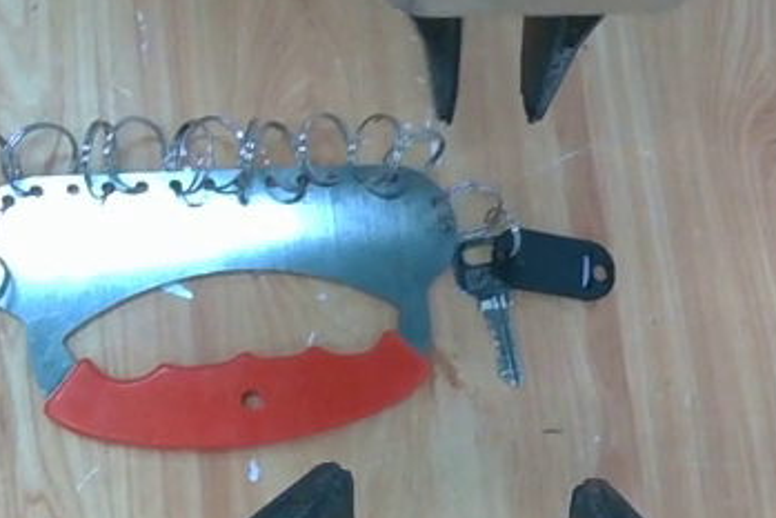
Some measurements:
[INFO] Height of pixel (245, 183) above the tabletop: 0.0cm
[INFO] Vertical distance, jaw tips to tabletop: 16.8cm
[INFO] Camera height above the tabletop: 31.1cm
